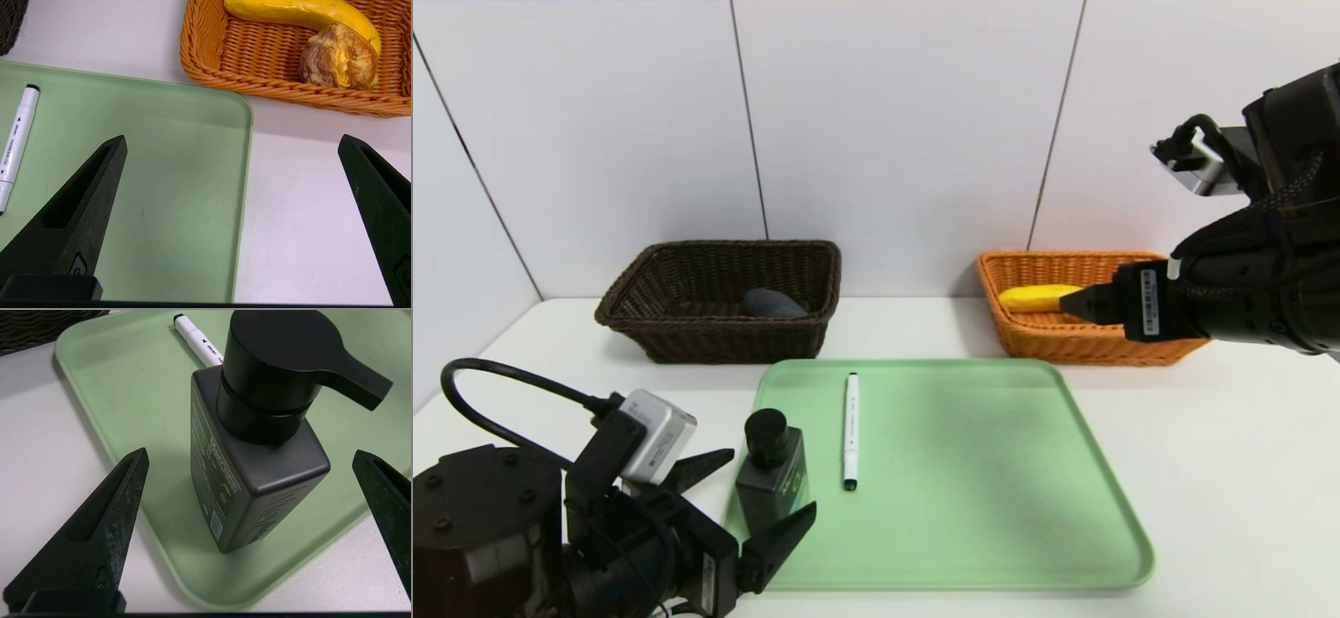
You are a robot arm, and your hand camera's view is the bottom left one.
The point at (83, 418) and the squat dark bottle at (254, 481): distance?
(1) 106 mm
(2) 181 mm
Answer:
(2)
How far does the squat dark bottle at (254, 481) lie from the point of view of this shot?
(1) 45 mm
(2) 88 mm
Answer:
(2)
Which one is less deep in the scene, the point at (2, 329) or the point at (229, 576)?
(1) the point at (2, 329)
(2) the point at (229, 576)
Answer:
(2)
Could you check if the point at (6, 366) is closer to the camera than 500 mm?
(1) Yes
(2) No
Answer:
(1)
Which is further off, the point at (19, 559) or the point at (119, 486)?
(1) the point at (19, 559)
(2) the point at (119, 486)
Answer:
(1)
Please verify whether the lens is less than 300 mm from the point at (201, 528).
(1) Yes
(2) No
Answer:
(1)
